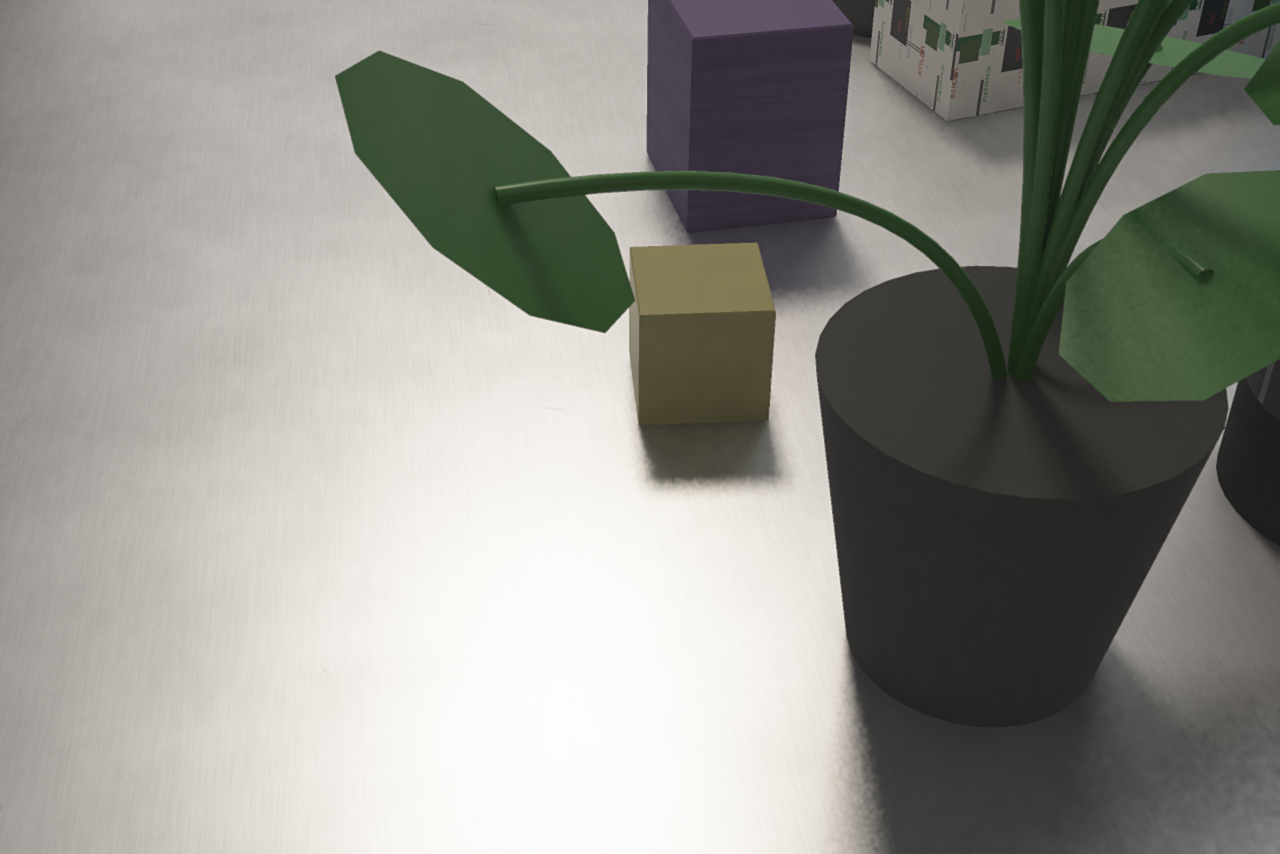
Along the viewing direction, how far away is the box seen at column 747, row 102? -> around 61.4 cm
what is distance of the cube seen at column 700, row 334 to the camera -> around 51.8 cm
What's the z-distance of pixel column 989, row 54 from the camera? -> around 71.3 cm
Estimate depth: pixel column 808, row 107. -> around 62.1 cm
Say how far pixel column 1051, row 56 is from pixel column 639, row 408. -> around 22.4 cm
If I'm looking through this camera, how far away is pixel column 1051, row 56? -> around 34.3 cm
